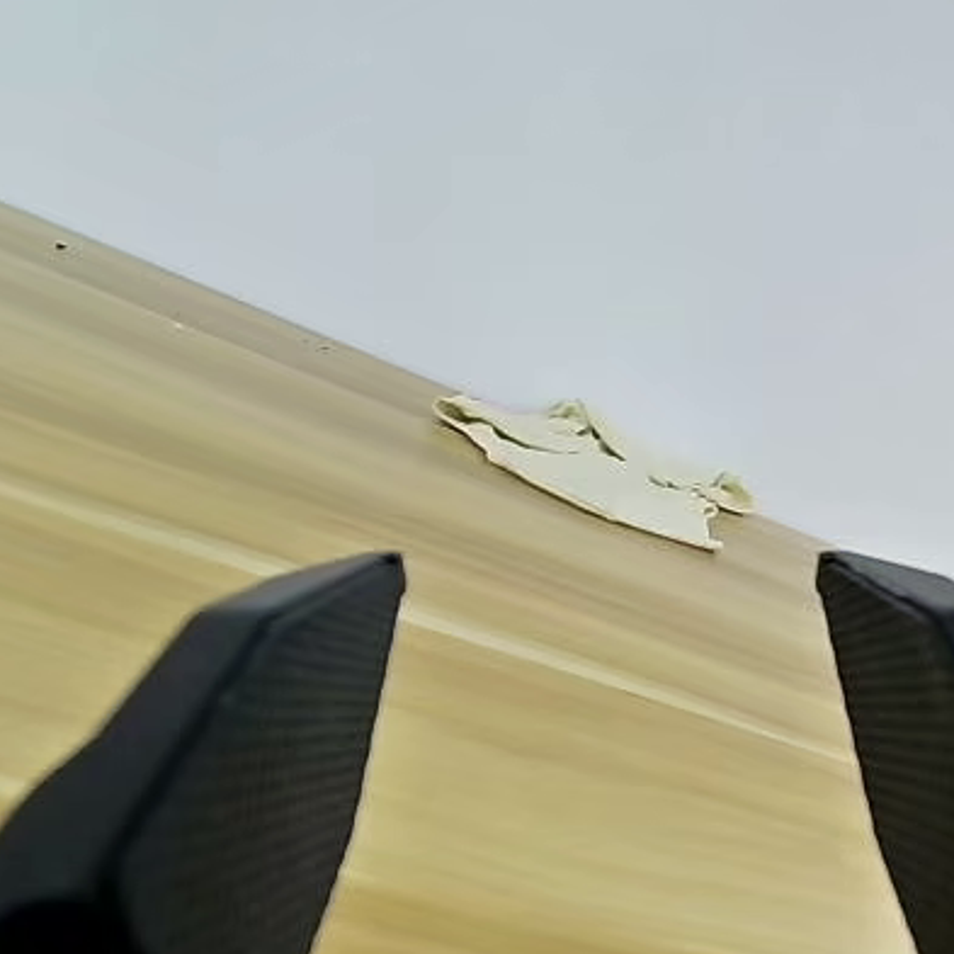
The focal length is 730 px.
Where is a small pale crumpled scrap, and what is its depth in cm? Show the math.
Location: (591, 464)
Edge pixels: (453, 395), (713, 521)
Apparent size = sqrt((713 - 453)**2 + (521 - 395)**2) = 289 px
Real size ~ 22.1 cm
Depth = focal length * real size / apparent size = 730 * 22.1 / 289 = 55.8 cm
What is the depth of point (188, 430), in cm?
32.9
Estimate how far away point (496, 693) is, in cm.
24.6
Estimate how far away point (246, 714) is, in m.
0.06
